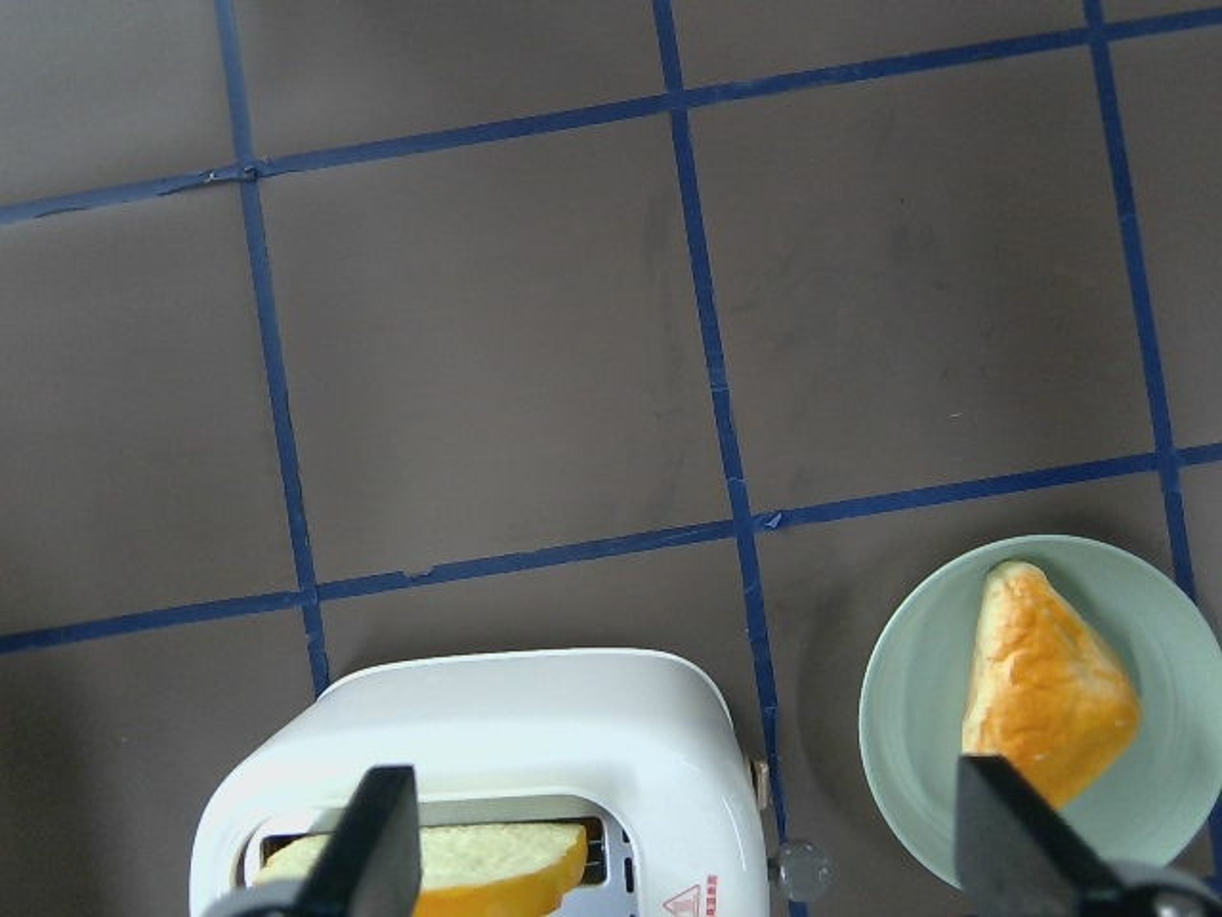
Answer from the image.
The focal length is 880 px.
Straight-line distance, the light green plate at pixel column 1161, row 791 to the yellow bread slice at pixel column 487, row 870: 40 cm.
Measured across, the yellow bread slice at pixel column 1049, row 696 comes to 9 cm.
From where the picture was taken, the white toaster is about 34 cm away.
